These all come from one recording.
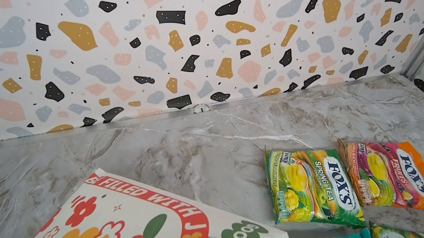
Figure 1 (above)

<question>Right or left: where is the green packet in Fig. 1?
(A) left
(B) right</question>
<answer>(B)</answer>
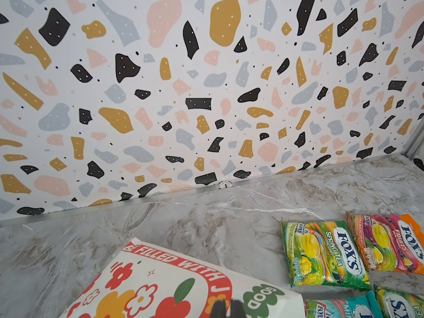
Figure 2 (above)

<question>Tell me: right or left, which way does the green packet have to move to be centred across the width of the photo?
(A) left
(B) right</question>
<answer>(A)</answer>
